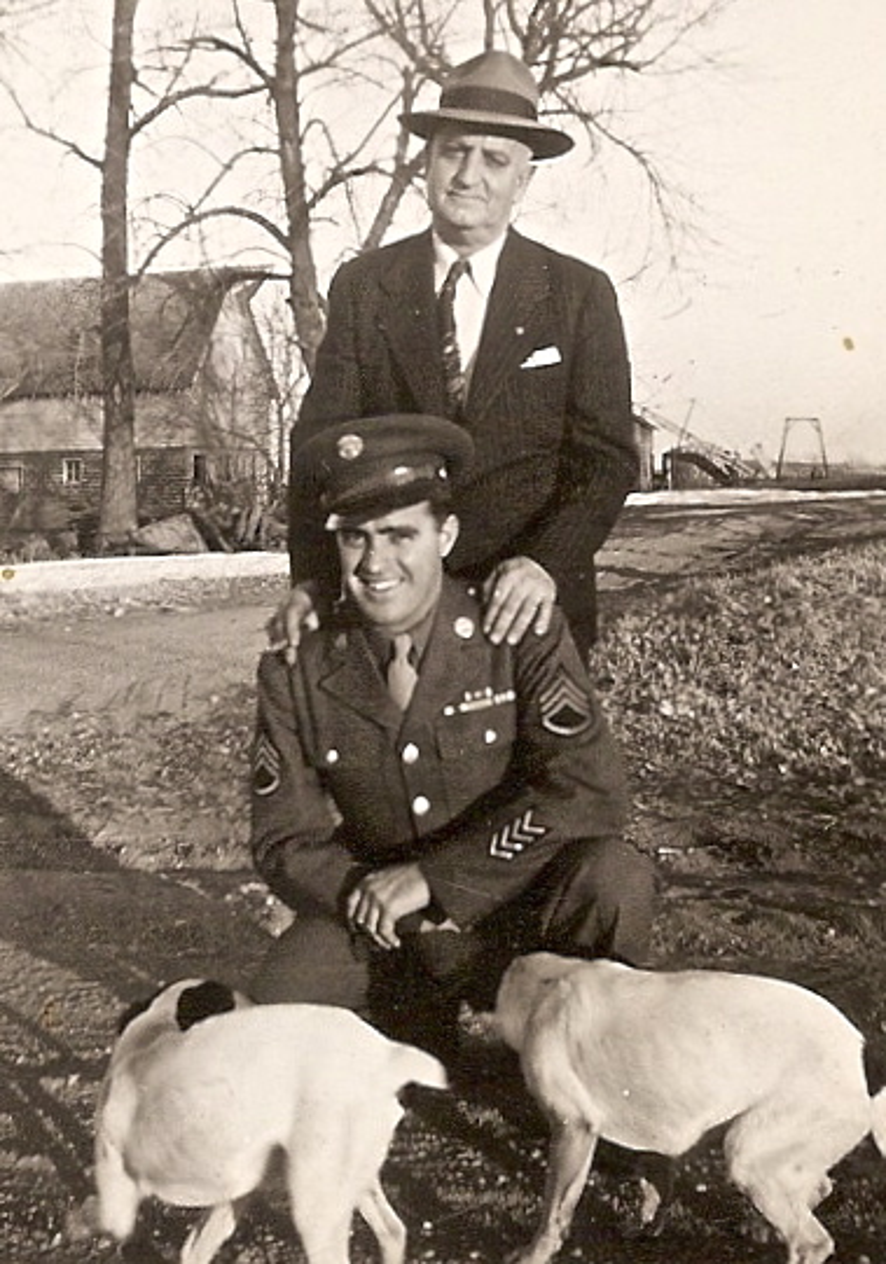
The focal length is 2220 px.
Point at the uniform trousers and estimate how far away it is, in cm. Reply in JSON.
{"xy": [475, 956], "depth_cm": 350.3}
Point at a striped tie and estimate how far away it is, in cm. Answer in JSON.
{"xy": [452, 339], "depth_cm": 380.7}
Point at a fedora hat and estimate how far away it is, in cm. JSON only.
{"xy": [492, 103], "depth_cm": 360.3}
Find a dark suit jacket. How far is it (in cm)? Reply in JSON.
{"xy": [506, 410], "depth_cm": 376.9}
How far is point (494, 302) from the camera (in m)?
3.789
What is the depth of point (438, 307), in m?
3.805
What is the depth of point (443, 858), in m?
3.434
